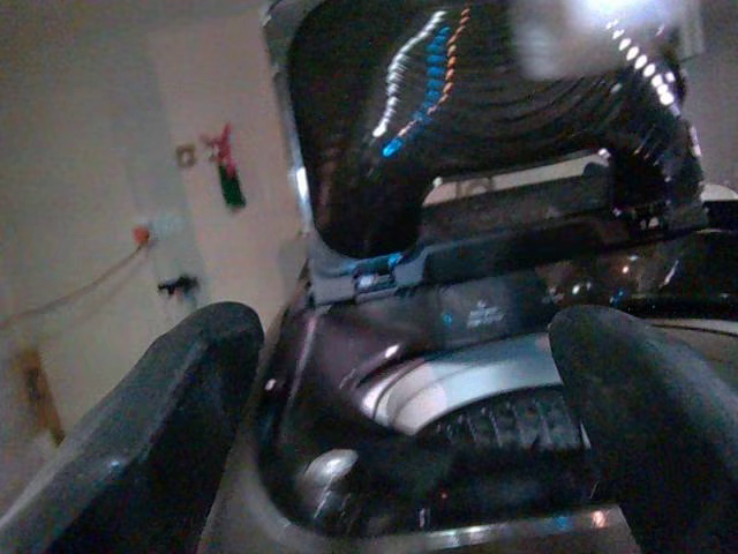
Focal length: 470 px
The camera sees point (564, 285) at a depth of 21.9 inches.
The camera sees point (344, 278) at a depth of 21.2 inches.
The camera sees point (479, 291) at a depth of 22.0 inches.
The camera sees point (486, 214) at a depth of 22.7 inches.
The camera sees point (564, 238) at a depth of 21.5 inches.
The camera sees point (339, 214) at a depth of 20.1 inches.
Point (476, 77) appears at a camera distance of 19.0 inches.
